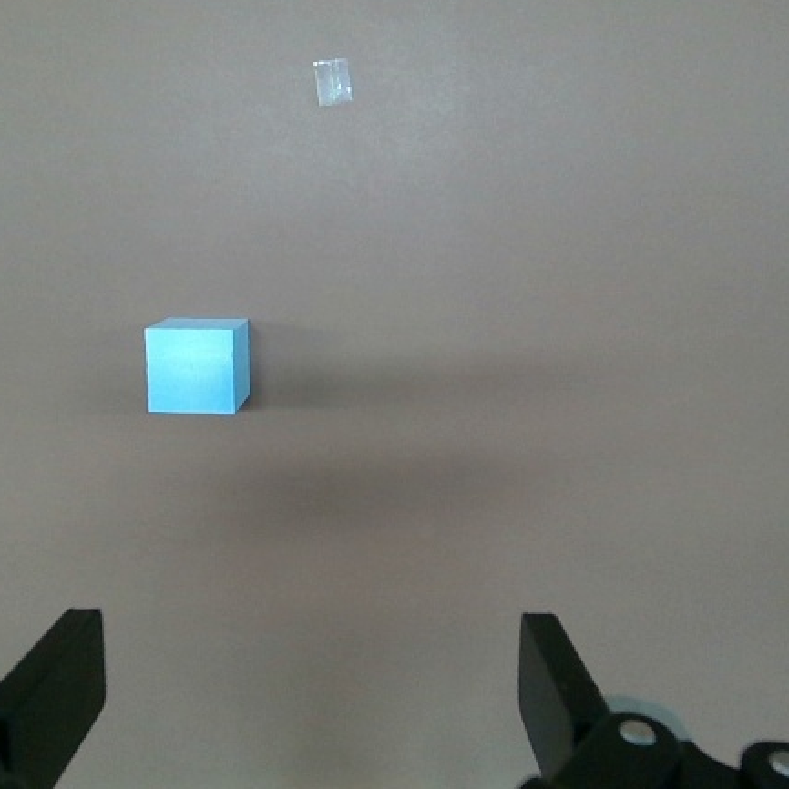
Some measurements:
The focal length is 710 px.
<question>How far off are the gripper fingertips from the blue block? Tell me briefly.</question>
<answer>The blue block lies roughly 33.3 cm from the fingertips.</answer>
